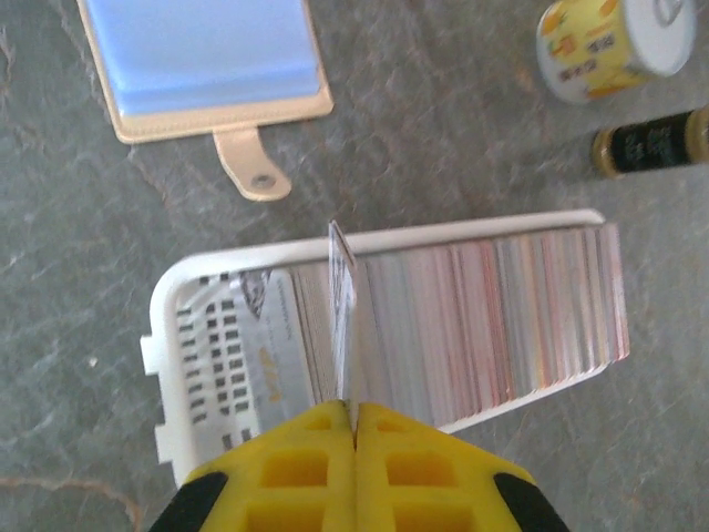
For this image, determine the depth of the spot at (142, 494). [m]
Answer:
About 0.198 m.
The spot at (499, 252) is how far from the camera? [m]
Answer:
The spot at (499, 252) sits about 0.217 m away.
For this image, determine the depth of the spot at (654, 324). [m]
Answer:
That's 0.376 m.
Would you say the spot at (608, 77) is behind the spot at (294, 315), depth-wise, from the camera's view?
Answer:
yes
If you stretched a string from the spot at (654, 324) straight to the spot at (499, 252), how long would it be? [m]
Answer:
About 0.253 m, straight-line.
From this vantage point, how far off is the spot at (602, 160)? [m]
Answer:
It's about 0.327 m away.
How far away from the viewer does the spot at (208, 19) sit? [m]
Answer:
Estimated at 0.197 m.
